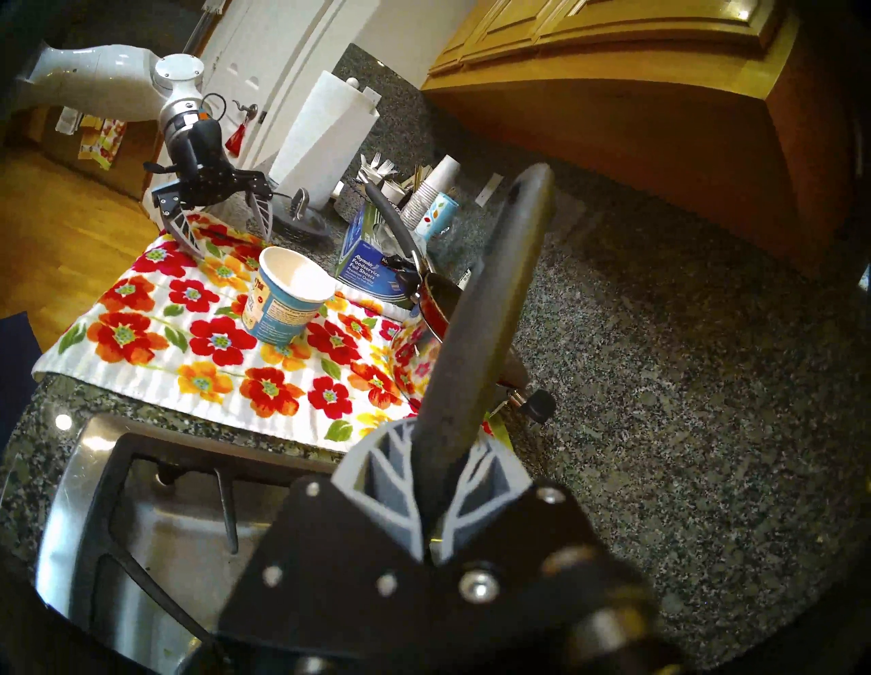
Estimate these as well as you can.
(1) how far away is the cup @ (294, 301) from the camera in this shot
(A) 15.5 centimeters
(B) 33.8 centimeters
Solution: B
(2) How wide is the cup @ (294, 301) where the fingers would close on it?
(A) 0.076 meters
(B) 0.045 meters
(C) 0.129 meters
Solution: A
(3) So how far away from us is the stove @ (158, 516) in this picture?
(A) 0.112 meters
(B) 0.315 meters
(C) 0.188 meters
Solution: C
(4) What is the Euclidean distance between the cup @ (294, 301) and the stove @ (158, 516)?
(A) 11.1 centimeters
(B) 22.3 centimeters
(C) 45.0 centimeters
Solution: B
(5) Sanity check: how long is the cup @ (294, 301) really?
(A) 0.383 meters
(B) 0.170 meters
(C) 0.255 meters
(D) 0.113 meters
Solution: D
